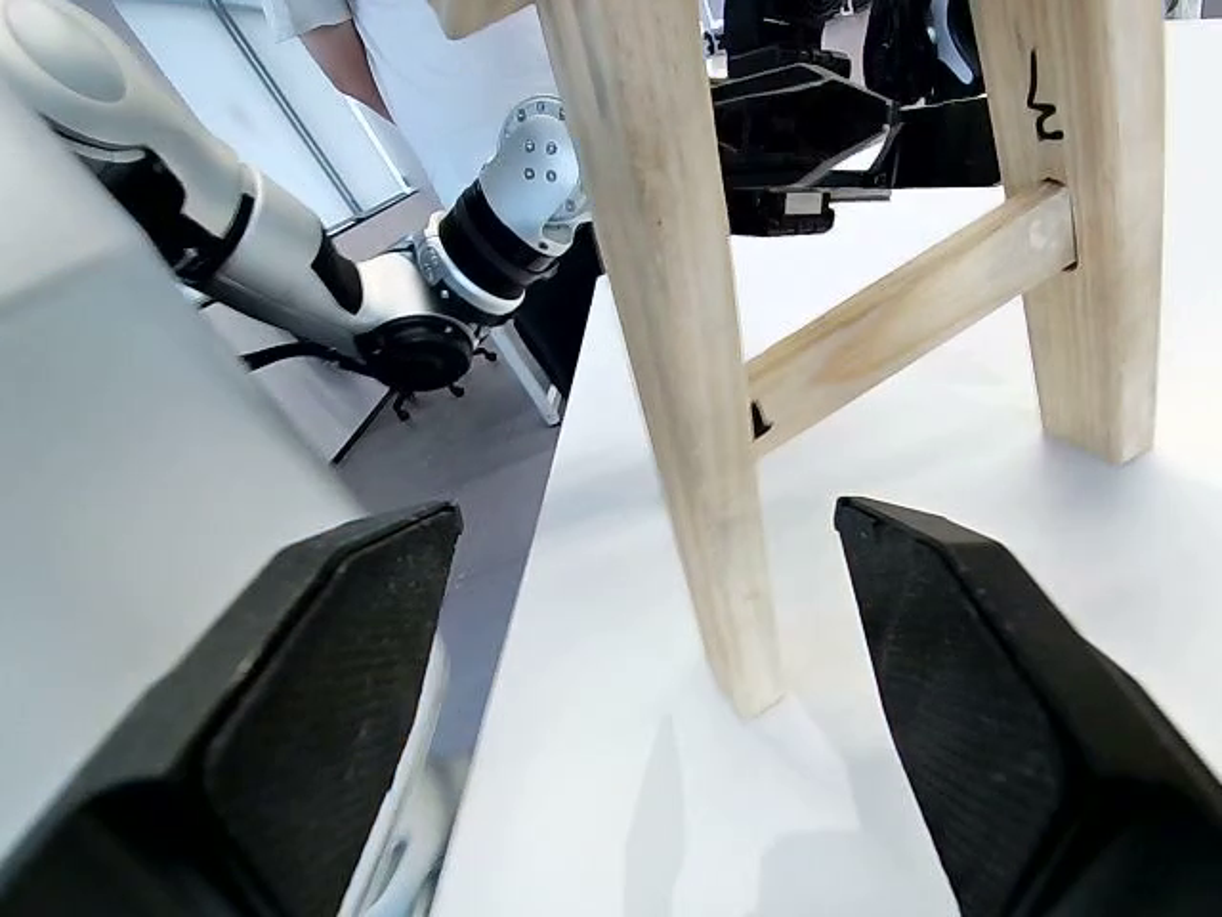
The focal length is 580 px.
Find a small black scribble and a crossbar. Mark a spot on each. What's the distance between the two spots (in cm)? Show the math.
Small black scribble: at (1045, 115), depth ~ 18.8 cm
Crossbar: at (898, 316), depth ~ 19.1 cm
Difference across the image ~ 8.1 cm
Depth difference = 19.1 - 18.8 = 0.3 cm
Distance = sqrt(difference across the image**2 + depth difference**2) = sqrt(8.1**2 + 0.3**2) = 8.1 cm
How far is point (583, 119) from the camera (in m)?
0.117
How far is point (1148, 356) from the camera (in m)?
0.215
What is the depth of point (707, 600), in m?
0.188
